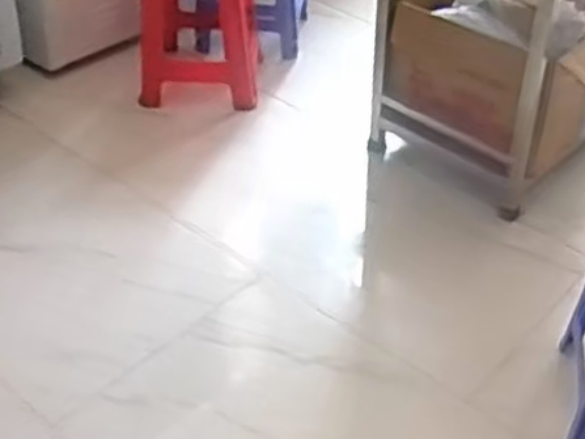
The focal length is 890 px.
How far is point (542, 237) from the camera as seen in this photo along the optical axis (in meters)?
2.039

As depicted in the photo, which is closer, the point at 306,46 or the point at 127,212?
the point at 127,212

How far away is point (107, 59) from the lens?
258.6 cm

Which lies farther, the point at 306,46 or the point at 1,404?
the point at 306,46

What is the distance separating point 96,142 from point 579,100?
130.2 centimetres

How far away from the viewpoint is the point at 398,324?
2.143 meters

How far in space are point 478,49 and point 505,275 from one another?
540 millimetres

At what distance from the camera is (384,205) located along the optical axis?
240.1cm

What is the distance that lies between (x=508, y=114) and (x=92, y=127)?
3.814ft

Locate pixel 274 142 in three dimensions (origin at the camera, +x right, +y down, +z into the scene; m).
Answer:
(-0.049, -0.214, 2.480)

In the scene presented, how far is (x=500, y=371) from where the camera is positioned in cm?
192.4

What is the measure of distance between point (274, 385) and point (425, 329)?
49.1 centimetres

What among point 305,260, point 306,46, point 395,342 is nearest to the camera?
point 395,342

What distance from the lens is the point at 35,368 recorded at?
1.758 m

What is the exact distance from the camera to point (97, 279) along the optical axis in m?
1.945

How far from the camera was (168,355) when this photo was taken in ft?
5.925

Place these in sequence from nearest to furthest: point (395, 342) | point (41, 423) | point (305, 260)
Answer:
1. point (41, 423)
2. point (395, 342)
3. point (305, 260)

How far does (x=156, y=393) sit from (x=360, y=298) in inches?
24.73

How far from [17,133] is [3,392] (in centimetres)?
91.3

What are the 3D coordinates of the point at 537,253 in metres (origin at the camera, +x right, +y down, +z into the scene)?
(0.567, 0.080, 2.018)

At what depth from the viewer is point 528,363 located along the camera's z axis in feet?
6.201

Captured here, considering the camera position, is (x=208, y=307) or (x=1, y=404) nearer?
(x=1, y=404)

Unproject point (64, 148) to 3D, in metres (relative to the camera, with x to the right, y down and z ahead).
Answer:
(-0.603, -0.191, 2.464)
